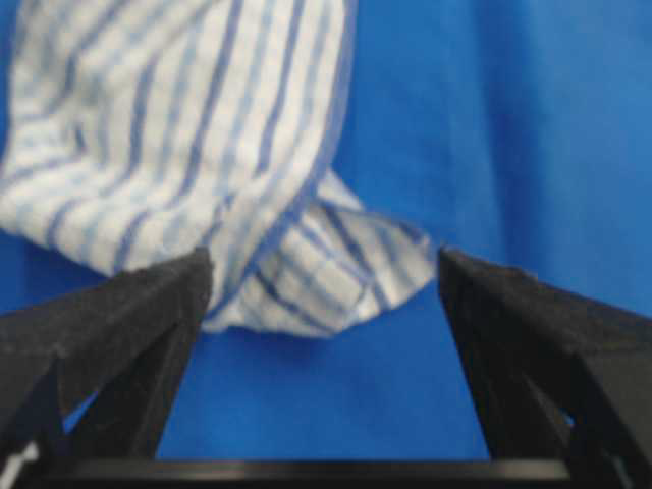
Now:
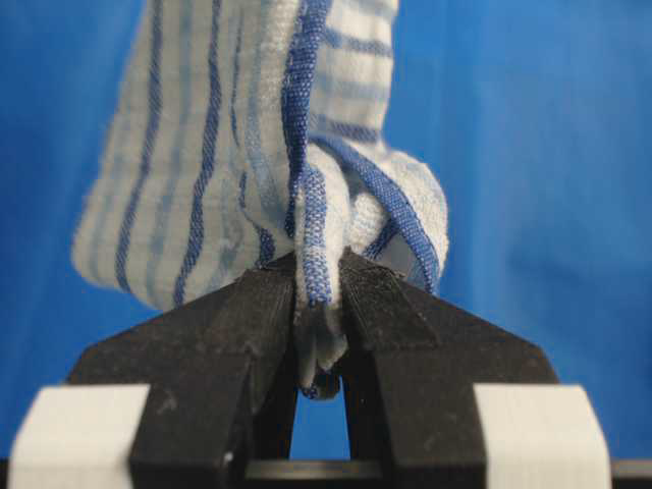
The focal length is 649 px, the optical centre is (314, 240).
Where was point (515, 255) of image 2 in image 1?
out of view
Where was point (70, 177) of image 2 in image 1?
out of view
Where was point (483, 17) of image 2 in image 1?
out of view
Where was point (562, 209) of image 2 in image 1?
out of view
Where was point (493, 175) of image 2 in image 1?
out of view
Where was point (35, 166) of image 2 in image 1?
out of view
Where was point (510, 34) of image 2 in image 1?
out of view
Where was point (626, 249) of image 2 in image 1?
out of view
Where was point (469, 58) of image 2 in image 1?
out of view
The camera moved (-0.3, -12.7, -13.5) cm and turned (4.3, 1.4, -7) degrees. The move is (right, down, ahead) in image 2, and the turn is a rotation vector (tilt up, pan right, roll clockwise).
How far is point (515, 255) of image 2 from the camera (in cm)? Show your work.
Same point in image 1: out of view, so can't triangulate
Depth by eye ≈ 48.1 cm
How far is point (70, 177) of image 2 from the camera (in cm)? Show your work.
Same point in image 1: out of view, so can't triangulate
Depth by eye ≈ 46.5 cm
